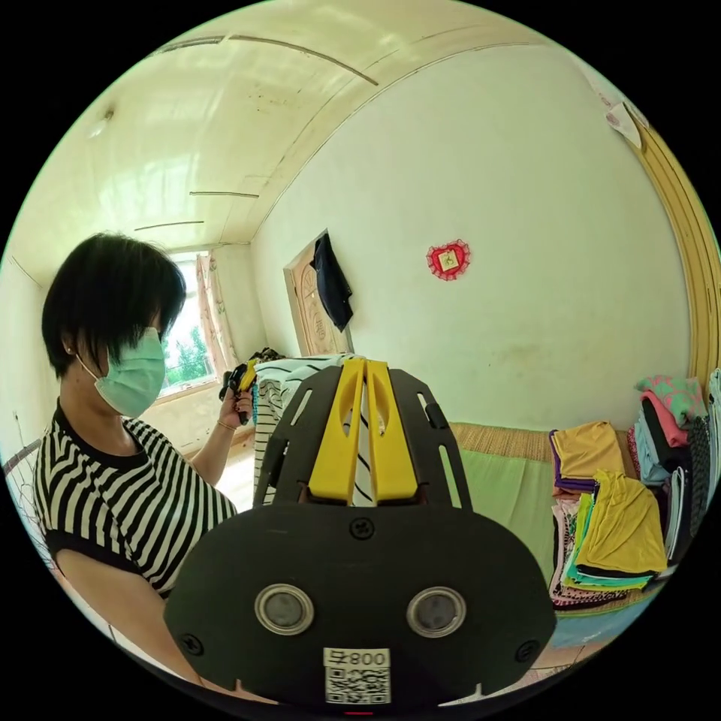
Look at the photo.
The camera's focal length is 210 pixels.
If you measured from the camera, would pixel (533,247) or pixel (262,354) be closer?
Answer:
pixel (533,247)
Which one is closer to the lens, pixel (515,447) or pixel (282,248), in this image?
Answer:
pixel (515,447)
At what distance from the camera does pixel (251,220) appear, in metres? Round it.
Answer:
approximately 2.4 m
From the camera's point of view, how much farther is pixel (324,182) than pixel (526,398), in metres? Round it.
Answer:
approximately 0.6 m
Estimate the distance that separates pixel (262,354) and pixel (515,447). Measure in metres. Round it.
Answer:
approximately 3.0 m
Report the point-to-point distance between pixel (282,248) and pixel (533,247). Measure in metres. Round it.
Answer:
approximately 2.5 m
